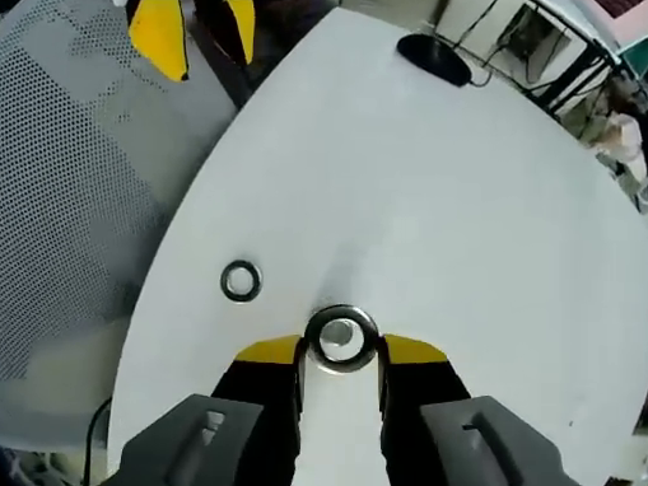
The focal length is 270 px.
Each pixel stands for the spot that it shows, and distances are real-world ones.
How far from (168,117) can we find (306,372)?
0.253 m

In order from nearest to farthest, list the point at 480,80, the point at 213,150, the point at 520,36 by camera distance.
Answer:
1. the point at 213,150
2. the point at 480,80
3. the point at 520,36

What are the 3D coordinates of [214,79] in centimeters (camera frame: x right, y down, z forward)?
(-10.9, -15.7, 21.3)

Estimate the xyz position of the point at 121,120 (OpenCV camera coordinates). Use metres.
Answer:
(-0.163, -0.093, 0.153)

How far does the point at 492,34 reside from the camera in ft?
3.804

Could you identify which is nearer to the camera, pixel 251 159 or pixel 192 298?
pixel 192 298

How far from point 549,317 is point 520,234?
0.383 ft

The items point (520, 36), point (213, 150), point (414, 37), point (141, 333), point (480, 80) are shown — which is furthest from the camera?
point (520, 36)

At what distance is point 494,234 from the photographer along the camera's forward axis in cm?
25.0

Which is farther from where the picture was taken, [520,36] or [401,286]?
[520,36]

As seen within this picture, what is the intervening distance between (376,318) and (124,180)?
251 millimetres

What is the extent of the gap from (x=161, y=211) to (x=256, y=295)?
130 millimetres

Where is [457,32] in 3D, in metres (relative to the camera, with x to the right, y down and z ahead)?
(0.984, -1.523, 1.341)

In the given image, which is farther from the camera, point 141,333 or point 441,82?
point 441,82

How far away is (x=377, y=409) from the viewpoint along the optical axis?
20.7 centimetres

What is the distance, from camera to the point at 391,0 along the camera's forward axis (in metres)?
1.529

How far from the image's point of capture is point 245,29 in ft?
0.372

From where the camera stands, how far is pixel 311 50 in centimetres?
28.1

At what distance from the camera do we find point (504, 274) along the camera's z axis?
243 mm

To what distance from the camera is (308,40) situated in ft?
0.936

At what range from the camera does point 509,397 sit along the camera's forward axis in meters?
0.215

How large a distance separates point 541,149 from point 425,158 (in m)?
0.226

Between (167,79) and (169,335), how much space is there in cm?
22.4
